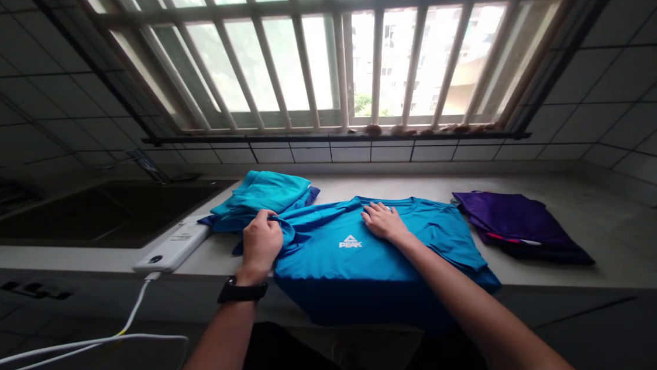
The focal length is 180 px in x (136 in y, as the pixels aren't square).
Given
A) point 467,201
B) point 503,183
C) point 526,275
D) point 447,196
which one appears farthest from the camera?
point 503,183

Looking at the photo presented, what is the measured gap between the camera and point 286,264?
0.35 m

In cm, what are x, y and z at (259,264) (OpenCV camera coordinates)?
(-10.2, 15.9, 27.8)

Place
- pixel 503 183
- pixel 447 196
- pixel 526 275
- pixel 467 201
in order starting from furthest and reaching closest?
pixel 503 183
pixel 447 196
pixel 467 201
pixel 526 275

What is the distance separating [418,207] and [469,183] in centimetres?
28.6

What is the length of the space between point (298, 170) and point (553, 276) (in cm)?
78.7

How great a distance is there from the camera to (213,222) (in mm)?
474

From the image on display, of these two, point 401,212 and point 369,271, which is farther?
point 401,212

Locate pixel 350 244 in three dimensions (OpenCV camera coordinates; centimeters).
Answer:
(4.8, 17.1, 38.3)

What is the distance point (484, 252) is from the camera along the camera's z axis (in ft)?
1.02

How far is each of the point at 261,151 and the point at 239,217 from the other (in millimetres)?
436

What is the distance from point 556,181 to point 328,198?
0.83 meters

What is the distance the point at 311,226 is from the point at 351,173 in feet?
1.33

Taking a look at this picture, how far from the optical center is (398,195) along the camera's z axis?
1.808 feet

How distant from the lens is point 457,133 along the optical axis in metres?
0.59

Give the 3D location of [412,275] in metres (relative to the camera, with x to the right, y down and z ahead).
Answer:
(0.151, 0.215, 0.295)

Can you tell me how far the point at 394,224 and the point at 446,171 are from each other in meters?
0.48

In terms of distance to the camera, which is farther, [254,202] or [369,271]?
[254,202]

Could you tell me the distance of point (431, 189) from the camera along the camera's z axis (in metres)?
0.57

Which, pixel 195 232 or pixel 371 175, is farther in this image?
pixel 371 175

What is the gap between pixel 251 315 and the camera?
24.8cm

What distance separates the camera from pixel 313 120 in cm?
66.2

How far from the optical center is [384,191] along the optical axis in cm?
58.1
